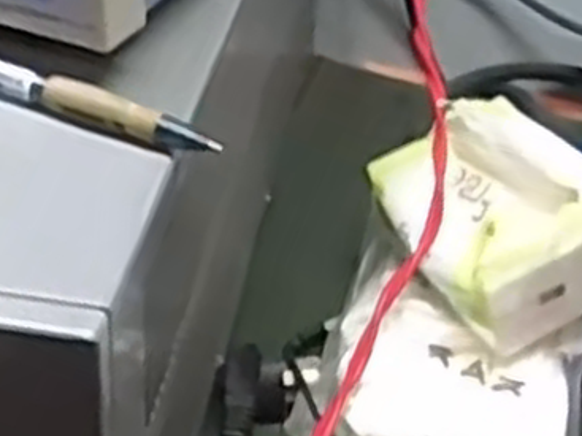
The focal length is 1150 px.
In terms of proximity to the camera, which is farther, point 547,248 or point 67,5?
point 547,248

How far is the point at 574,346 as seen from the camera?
1.867 ft

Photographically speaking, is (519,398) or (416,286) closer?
(519,398)

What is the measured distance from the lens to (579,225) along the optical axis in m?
0.526

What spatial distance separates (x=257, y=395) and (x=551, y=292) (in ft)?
0.485

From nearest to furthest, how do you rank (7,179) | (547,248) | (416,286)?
(7,179), (547,248), (416,286)

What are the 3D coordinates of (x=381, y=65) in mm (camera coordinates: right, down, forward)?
(71, -118, 895)

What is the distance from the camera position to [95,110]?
0.364 meters

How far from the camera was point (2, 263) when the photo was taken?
13.57 inches

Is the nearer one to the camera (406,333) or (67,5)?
(67,5)

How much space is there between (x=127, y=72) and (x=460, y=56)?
53.1 centimetres

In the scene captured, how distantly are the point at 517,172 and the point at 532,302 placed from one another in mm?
77

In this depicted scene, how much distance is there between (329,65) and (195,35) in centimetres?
42.7

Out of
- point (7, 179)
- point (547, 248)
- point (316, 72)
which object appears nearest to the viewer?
point (7, 179)

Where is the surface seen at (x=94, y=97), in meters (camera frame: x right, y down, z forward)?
(-0.061, -0.037, 0.363)

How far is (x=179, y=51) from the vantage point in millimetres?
417

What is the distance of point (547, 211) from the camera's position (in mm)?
537

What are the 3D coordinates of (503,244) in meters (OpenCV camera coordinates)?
(0.098, 0.012, 0.526)

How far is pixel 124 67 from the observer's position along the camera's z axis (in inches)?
15.84

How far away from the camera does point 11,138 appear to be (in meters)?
0.358

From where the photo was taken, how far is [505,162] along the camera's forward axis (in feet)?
1.911

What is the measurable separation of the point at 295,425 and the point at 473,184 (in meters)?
0.154

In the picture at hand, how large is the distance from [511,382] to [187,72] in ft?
0.760
